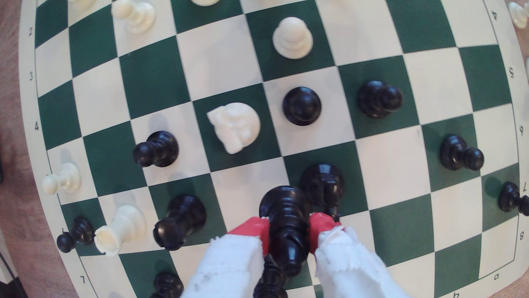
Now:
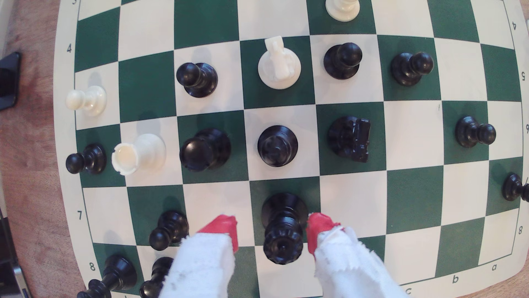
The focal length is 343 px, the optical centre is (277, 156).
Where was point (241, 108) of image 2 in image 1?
[207, 171]
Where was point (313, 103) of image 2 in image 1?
[279, 155]
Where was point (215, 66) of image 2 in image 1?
[173, 132]
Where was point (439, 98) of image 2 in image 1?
[417, 122]
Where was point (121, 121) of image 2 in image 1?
[99, 195]
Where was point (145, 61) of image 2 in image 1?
[106, 134]
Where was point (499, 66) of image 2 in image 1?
[482, 68]
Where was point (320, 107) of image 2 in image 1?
[288, 158]
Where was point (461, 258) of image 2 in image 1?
[460, 275]
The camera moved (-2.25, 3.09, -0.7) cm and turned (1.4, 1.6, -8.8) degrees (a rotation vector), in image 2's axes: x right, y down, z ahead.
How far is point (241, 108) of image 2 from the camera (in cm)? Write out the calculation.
In image 1: (207, 171)
Lens distortion: small
Without the rotation = (207, 171) rotated by (-1.4, -1.6, 8.8) degrees = (195, 168)
Shift in y = 168 - 108 = 60 px
Pixels from centre = 168 - 156 = 12 px
Depth = (focal length × move down - pixels from centre × move ahead) / shift = (343 × 3.09 - 12 × (-0.7)) / 60 = (1059.87 - (-8.4)) / 60 = 1068.27 / 60 = 17.8 cm
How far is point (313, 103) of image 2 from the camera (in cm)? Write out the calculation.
In image 1: (279, 155)
Lens distortion: small
Without the rotation = (279, 155) rotated by (-1.4, -1.6, 8.8) degrees = (269, 163)
Shift in y = 163 - 103 = 60 px
Pixels from centre = 163 - 156 = 7 px
Depth = (focal length × move down - pixels from centre × move ahead) / shift = (343 × 3.09 - 7 × (-0.7)) / 60 = (1059.87 - (-4.9)) / 60 = 1064.77 / 60 = 17.7 cm
